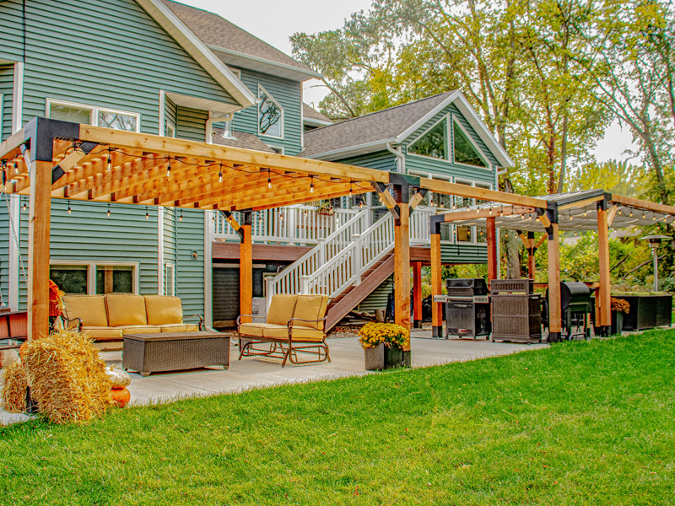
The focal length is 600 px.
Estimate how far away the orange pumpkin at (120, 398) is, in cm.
548.8
